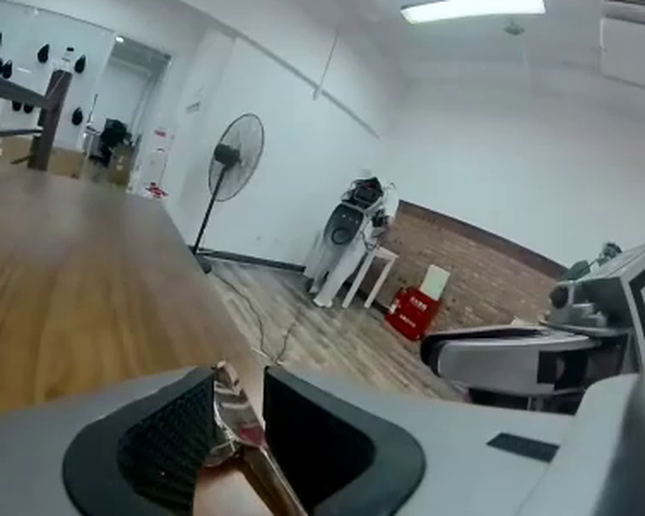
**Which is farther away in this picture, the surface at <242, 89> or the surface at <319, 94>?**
The surface at <319, 94> is further away.

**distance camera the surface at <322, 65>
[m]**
I'd say 2.44 m.

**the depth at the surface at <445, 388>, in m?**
That's 2.25 m.

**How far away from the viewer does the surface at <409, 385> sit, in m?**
It's 2.05 m away.

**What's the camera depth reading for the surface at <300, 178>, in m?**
Estimated at 2.88 m.

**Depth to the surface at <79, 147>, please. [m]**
Roughly 2.32 m.

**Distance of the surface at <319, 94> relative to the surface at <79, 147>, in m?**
The distance is about 3.35 m.

